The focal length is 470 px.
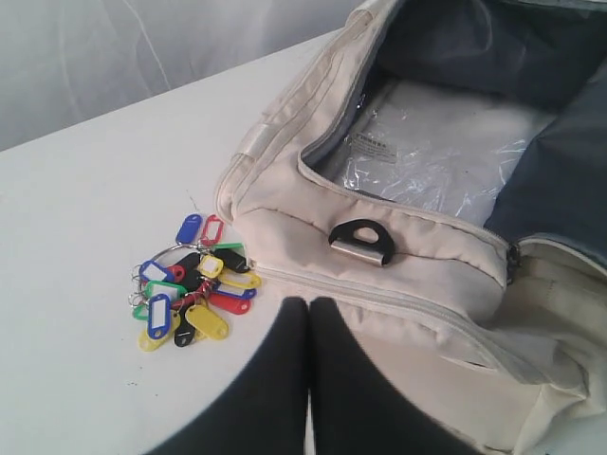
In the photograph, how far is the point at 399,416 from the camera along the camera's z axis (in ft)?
0.224

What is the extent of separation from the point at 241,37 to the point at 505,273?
0.706 meters

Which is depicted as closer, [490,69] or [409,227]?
[409,227]

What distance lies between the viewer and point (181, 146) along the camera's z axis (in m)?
0.676

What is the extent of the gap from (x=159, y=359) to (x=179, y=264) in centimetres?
10.5

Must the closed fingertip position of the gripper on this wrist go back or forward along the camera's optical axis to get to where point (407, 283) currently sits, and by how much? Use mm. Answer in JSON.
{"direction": "forward", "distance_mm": 174}

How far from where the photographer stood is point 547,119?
50.3 centimetres

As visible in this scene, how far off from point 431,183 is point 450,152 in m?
0.048

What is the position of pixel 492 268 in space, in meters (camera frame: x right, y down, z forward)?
(0.121, 0.039, 0.299)

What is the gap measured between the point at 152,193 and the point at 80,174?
122 millimetres

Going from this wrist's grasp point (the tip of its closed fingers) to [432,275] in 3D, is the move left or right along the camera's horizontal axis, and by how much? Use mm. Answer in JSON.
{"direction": "right", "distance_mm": 81}

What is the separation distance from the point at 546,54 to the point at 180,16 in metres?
0.576

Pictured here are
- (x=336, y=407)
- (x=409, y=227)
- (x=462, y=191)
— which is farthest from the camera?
(x=462, y=191)

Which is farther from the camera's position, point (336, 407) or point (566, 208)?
point (566, 208)

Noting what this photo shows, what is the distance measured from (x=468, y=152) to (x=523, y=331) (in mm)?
238

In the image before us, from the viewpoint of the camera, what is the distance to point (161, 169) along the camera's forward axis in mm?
645

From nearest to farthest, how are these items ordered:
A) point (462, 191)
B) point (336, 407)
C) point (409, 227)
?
1. point (336, 407)
2. point (409, 227)
3. point (462, 191)

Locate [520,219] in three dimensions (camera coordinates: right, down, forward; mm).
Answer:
(177, 10, 381)

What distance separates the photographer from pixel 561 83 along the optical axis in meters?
0.483

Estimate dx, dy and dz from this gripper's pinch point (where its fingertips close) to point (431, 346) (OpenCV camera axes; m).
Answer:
(0.073, 0.049, 0.153)

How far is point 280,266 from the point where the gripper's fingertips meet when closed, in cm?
20.8

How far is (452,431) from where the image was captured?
37.8 cm

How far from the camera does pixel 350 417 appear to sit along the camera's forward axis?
68mm

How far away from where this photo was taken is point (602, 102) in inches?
16.77

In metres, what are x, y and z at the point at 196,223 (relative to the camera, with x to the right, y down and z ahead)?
(-0.127, 0.020, 0.563)

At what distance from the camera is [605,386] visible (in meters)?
0.320

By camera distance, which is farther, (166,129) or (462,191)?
(166,129)
